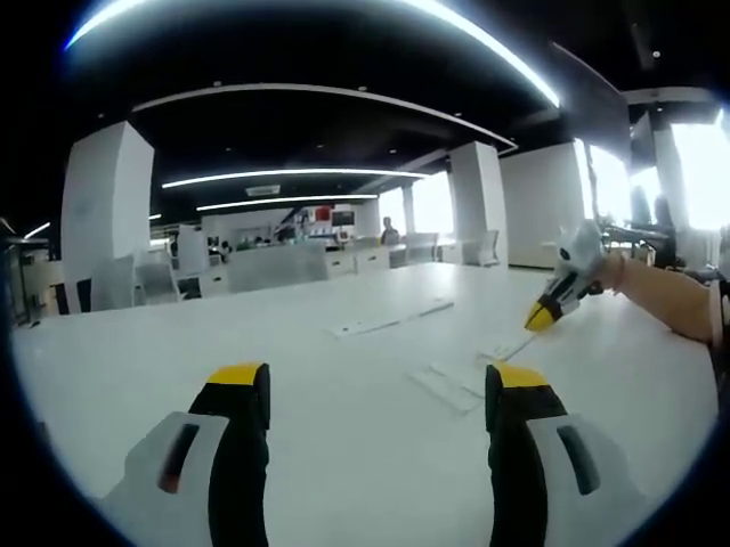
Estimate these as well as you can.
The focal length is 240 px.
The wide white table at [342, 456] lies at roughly 15.7 cm from the camera.
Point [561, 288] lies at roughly 30.6 cm from the camera.
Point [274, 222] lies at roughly 484.6 cm from the camera.
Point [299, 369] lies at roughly 30.0 cm from the camera.
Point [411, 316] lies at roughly 48.5 cm from the camera.
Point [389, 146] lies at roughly 375.8 cm from the camera.
